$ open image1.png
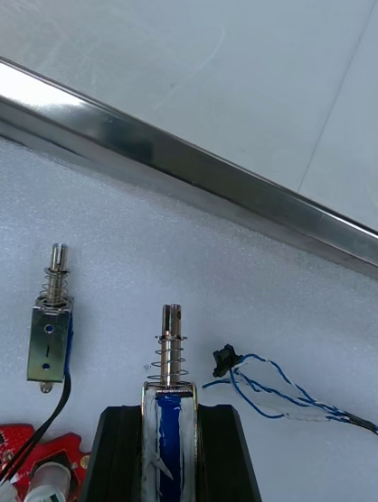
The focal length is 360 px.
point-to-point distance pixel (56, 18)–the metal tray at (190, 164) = 0.07 meters.
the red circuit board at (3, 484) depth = 0.15 meters.
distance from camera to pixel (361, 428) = 0.19 meters.
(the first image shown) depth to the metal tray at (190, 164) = 0.12 meters.
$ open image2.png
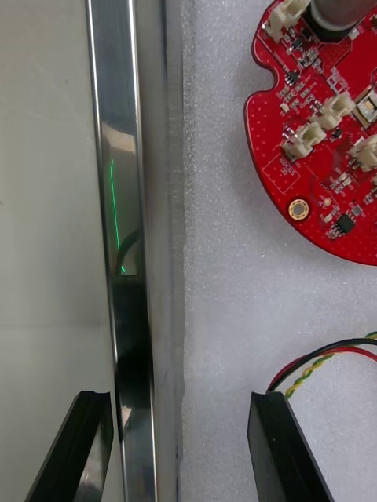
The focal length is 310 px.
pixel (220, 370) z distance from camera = 0.12 meters.
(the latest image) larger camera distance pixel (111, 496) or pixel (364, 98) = Pixel (111, 496).
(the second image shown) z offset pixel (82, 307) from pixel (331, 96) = 0.04 meters.
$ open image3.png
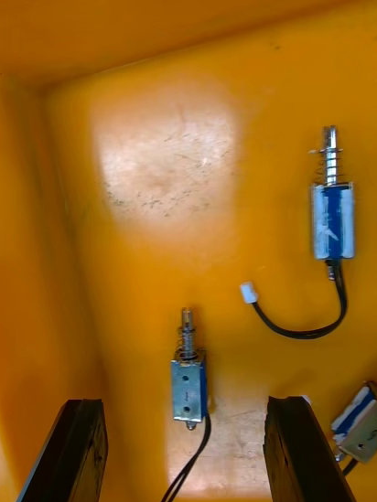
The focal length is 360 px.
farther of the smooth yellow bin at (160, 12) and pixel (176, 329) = Pixel (176, 329).
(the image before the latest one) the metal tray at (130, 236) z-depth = 0.08 meters.
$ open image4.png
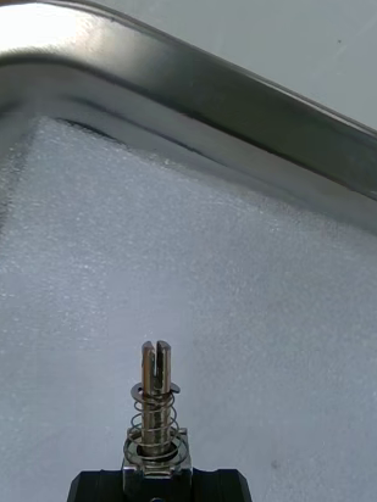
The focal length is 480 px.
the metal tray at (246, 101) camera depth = 0.09 meters.
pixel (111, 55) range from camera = 0.09 meters.
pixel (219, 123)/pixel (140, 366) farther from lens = Pixel (140, 366).
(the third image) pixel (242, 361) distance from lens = 0.17 meters.
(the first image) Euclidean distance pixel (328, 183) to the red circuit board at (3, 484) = 0.19 meters.
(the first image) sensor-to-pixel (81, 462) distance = 0.15 meters.
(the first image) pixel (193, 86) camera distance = 0.14 meters.
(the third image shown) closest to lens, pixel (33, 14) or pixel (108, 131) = Pixel (33, 14).
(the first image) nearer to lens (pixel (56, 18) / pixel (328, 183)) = Pixel (56, 18).
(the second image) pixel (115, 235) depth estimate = 0.08 meters.
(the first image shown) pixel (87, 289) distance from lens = 0.14 meters.
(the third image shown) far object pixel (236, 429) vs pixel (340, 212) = Pixel (236, 429).
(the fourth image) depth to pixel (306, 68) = 0.12 meters.
